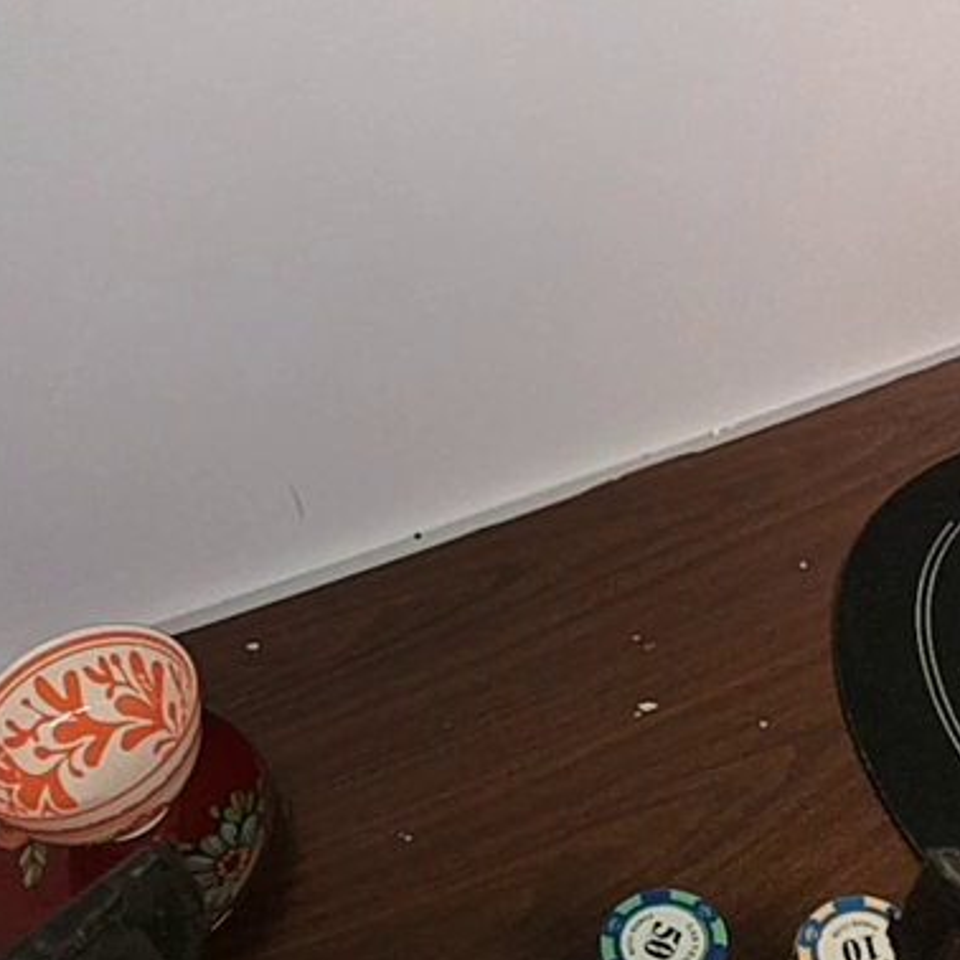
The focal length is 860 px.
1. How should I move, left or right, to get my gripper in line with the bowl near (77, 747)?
left
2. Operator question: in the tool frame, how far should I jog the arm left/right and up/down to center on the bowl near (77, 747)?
left by 21.7 centimetres, down by 17.2 centimetres
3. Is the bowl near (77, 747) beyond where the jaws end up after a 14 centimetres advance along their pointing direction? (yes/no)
yes
